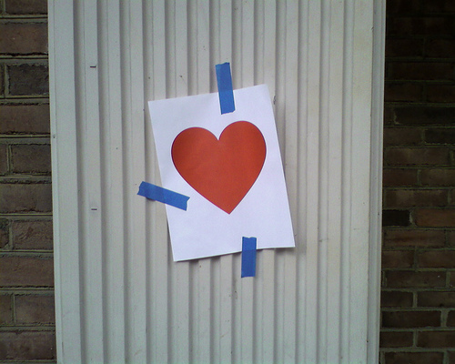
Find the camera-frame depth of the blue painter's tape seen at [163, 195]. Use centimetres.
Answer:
About 76.7 centimetres.
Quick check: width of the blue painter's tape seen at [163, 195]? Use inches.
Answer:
About 0.8 inches.
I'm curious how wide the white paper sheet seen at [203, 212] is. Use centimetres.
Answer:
About 21.0 centimetres.
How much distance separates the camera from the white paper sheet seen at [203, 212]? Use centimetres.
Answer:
About 77.0 centimetres.
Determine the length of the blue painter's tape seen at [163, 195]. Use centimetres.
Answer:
About 7.8 centimetres.
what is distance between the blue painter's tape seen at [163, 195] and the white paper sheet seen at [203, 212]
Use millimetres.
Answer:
About 69 millimetres.
